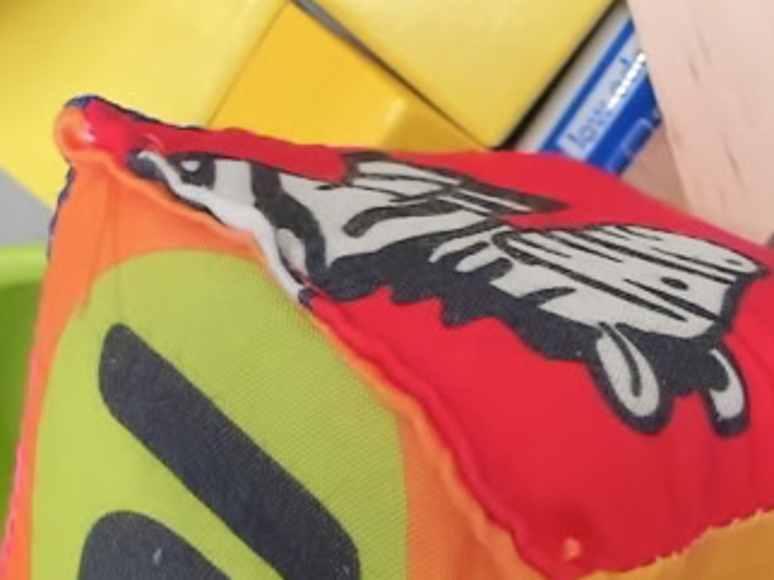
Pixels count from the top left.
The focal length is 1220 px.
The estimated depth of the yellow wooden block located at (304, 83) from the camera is 0.168 m.
